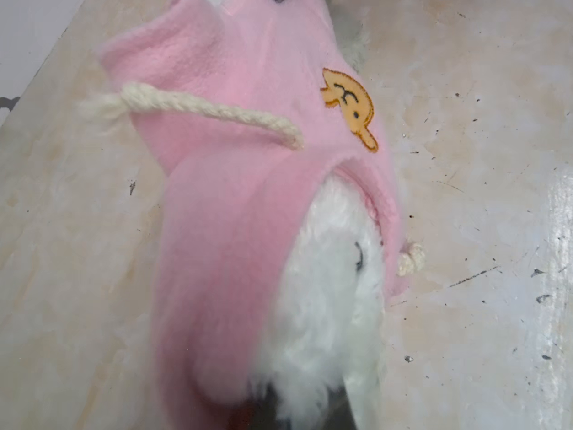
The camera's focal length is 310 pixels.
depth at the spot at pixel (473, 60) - 24.4 centimetres
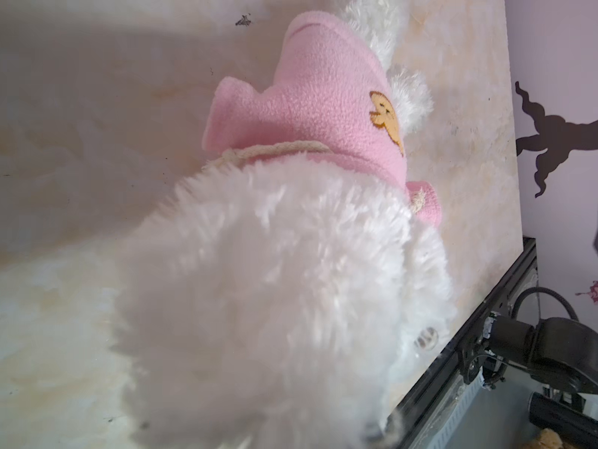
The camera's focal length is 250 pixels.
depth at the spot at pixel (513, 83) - 52.0 centimetres
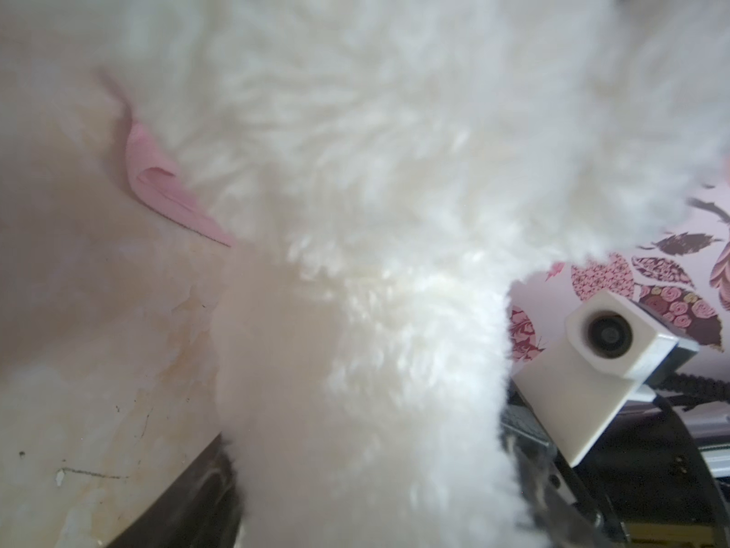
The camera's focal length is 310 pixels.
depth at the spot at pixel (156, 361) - 21.2 centimetres
